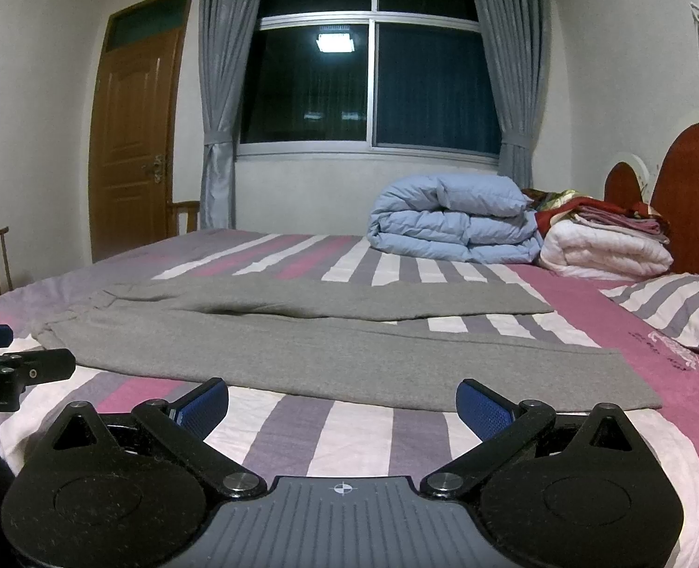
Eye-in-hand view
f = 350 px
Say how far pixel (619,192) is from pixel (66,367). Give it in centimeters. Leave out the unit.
177.2

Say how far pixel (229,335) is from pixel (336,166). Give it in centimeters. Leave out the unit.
163.8

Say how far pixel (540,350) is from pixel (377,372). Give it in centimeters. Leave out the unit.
22.9

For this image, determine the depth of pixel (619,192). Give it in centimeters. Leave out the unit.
116.1

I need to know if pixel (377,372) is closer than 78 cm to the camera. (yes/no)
Yes.

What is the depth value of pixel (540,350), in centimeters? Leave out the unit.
40.2

